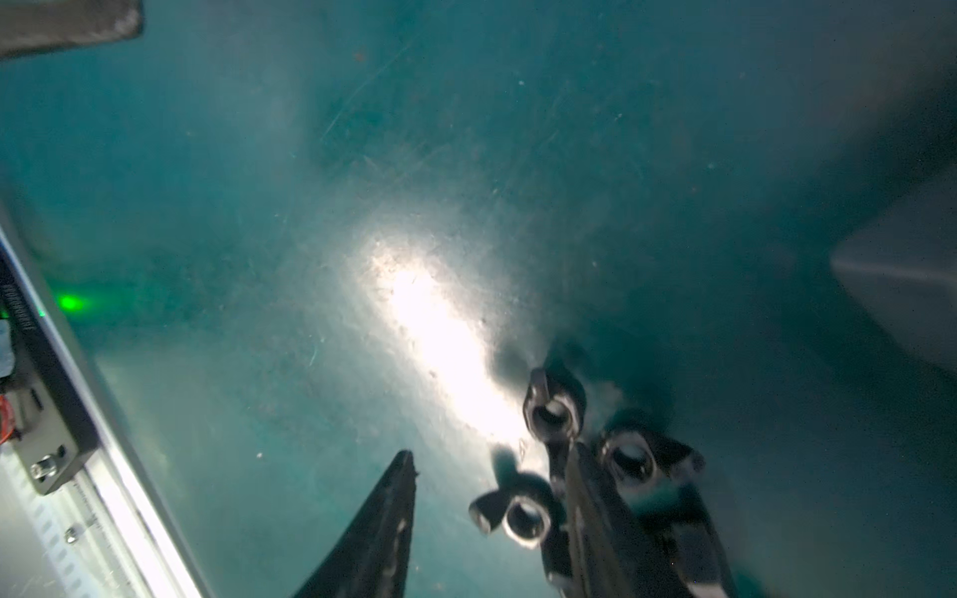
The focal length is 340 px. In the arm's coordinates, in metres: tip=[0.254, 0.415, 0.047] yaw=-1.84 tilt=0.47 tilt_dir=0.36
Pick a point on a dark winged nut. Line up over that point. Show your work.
Dark winged nut: pixel (517, 512)
Going straight down, the gripper lands at: (514, 429)
Gap right in the image ~ 0.002 m
Gap up in the image ~ -0.029 m
Image right, in the arm's axes = (cos(yaw), sin(yaw)) = (cos(-1.84), sin(-1.84)) = (-0.266, -0.964)
Image up, in the arm's axes = (-sin(yaw), cos(yaw)) = (0.964, -0.266)
Move = gap right * image right + gap up * image up = 0.002 * (-0.266, -0.964) + (-0.029) * (0.964, -0.266) = (-0.028, 0.006) m
Target = tip + move = (0.254, 0.415) + (-0.028, 0.006) = (0.226, 0.421) m
Distance to move = sqrt((-0.028)**2 + 0.006**2) = 0.029 m
Lined up before moving (within 0.02 m)? 0.029 >= 0.02, so no
